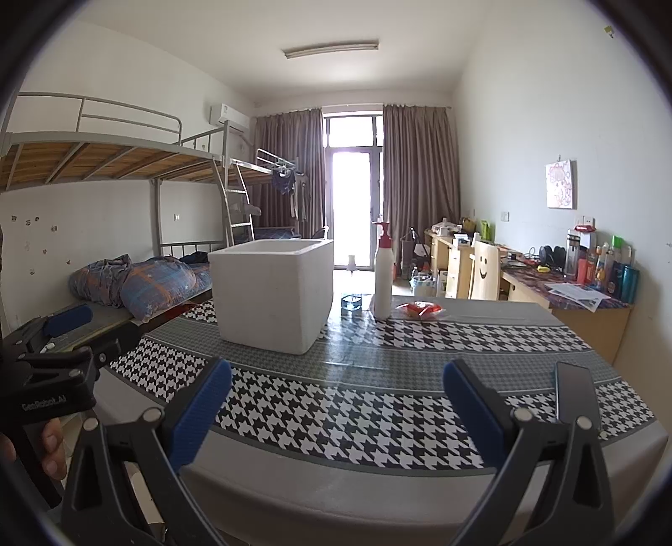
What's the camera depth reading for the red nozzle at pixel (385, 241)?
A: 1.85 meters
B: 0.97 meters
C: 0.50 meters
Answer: C
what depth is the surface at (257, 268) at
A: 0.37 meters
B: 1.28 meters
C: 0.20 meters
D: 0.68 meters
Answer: A
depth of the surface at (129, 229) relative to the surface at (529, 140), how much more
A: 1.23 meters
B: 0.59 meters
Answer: B
